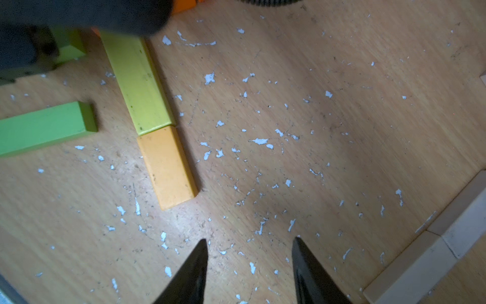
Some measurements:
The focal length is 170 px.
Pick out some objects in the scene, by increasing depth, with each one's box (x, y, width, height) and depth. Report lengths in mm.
1. orange block: [137, 126, 61, 84], 139 mm
2. yellow-green block: [101, 32, 75, 103], 140 mm
3. beige wooden block: [363, 231, 94, 73], 159 mm

